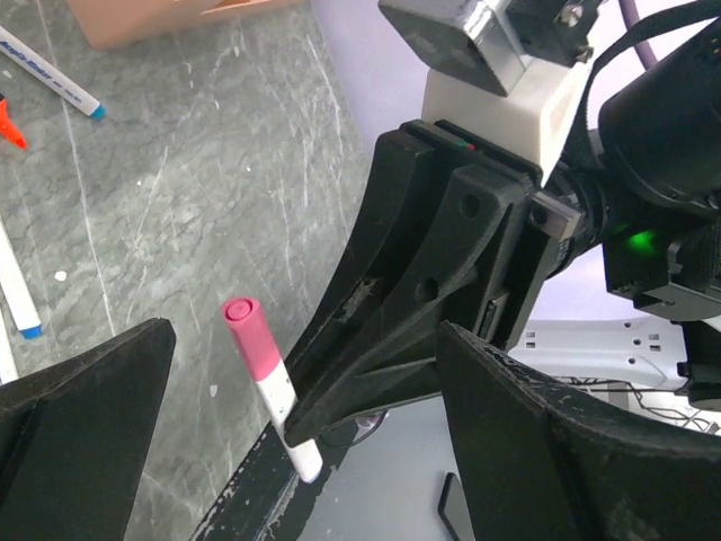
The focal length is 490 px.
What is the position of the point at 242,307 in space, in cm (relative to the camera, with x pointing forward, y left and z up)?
(15.0, 3.7, -1.1)

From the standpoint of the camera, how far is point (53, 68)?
304 mm

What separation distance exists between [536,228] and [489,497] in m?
0.096

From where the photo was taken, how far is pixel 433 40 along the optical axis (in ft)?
0.517

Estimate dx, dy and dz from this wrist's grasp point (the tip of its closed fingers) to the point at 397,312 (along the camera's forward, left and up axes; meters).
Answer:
(0.028, -0.031, 0.003)

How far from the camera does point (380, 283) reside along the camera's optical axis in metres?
0.198

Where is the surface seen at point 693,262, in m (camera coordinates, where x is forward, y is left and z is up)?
(0.245, -0.160, 0.004)

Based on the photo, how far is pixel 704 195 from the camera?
0.685 feet

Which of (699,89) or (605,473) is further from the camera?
(699,89)

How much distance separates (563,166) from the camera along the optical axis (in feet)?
0.723

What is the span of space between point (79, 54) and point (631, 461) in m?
0.402

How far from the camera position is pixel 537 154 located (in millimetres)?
168

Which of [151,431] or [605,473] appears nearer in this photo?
[605,473]

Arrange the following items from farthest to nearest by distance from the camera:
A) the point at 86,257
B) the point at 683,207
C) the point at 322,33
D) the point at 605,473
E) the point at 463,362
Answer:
the point at 322,33 > the point at 86,257 > the point at 683,207 > the point at 463,362 > the point at 605,473

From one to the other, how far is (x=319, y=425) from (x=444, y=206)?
0.095 metres

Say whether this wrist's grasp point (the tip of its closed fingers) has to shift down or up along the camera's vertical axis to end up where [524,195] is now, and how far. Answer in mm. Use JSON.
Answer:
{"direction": "up", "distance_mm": 42}

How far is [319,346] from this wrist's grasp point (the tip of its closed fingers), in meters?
0.046

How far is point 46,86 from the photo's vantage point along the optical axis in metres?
0.310

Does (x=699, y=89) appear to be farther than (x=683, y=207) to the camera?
No

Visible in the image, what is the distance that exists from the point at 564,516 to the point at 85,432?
8.6cm

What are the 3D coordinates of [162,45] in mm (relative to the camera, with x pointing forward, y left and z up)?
(402, 169, 192)

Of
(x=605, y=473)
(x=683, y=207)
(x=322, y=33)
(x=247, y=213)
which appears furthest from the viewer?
(x=322, y=33)

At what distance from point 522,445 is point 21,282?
0.297m

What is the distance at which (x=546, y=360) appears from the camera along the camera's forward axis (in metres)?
0.489

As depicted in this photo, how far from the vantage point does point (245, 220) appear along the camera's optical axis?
0.468 m

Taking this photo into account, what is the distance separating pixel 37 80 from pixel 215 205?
16.8 centimetres

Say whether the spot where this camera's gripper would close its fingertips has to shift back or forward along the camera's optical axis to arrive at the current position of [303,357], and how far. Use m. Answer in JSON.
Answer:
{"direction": "forward", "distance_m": 0.043}
